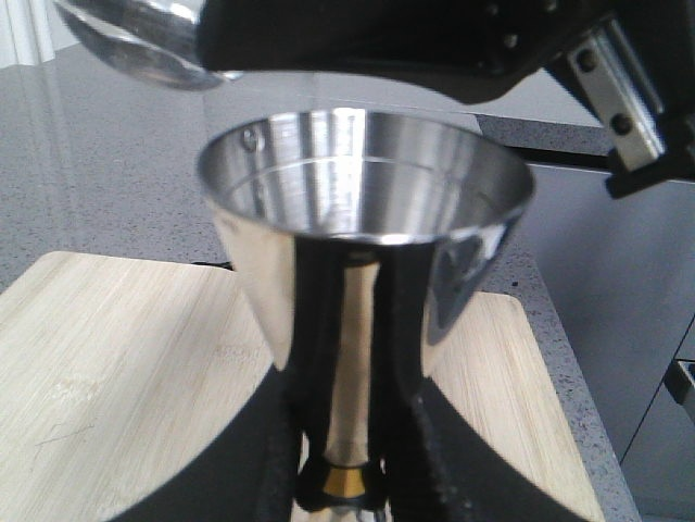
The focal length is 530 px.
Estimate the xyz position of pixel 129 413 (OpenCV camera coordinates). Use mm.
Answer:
(-89, 71, 219)

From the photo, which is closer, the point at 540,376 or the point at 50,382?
the point at 50,382

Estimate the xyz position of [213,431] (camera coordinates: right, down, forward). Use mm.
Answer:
(-54, 76, 215)

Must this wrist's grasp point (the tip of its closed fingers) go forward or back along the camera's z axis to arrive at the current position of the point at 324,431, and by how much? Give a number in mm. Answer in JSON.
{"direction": "back", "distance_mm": 27}

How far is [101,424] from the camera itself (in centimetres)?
21.3

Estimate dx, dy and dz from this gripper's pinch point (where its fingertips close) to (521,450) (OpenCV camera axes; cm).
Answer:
(7.1, 5.3, 10.3)

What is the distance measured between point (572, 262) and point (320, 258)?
82.9 cm

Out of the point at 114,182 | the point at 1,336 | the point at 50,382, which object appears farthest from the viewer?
the point at 114,182

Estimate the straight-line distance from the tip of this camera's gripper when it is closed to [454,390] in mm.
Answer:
142

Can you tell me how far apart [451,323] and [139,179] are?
42.1cm

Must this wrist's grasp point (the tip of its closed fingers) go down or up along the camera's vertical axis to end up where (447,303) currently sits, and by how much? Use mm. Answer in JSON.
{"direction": "up", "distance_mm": 24}

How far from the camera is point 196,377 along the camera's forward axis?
23.8cm

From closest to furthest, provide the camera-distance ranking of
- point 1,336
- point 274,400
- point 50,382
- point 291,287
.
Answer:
point 291,287 < point 274,400 < point 50,382 < point 1,336

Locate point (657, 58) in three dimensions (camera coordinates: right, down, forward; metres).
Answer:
(0.063, -0.037, 0.110)

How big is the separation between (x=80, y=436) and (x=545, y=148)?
2.220 ft

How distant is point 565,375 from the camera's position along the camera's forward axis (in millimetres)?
287

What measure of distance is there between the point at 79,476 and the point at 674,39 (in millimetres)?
221

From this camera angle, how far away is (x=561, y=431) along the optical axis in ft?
0.754

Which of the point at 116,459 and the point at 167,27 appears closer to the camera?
the point at 167,27

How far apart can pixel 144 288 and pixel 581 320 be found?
0.757 metres

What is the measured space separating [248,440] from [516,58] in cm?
9.4

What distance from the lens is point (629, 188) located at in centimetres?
11.6

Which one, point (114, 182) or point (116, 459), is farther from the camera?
point (114, 182)

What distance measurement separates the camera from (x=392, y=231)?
106 millimetres

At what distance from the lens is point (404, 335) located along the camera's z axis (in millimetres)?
73

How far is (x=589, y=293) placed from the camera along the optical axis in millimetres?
838

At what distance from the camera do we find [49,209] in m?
0.396
